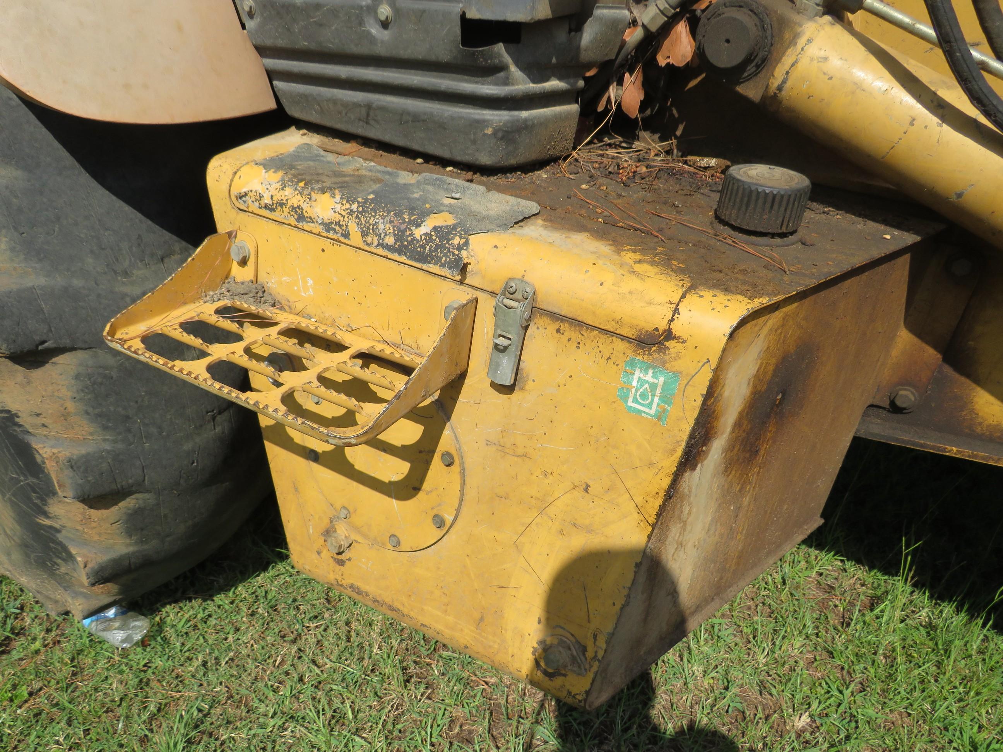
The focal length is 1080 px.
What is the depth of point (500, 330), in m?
1.132
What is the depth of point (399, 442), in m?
1.292
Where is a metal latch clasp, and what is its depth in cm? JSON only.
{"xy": [510, 329], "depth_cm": 112.7}
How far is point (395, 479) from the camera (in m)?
1.322
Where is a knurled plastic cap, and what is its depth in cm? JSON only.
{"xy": [763, 199], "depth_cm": 114.4}
